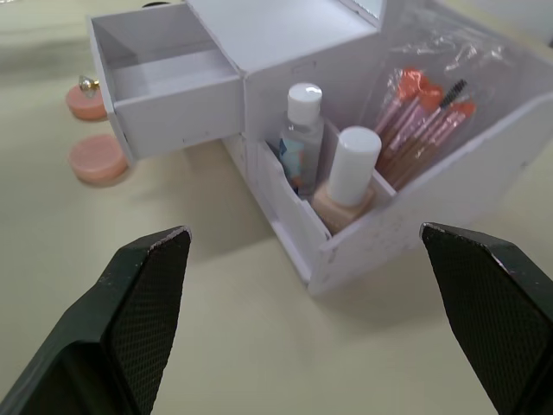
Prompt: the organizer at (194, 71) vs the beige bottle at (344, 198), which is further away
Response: That would be the organizer.

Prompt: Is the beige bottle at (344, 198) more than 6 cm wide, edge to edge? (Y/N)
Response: N

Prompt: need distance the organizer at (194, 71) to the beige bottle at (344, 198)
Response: Best guess: 19.0 cm.

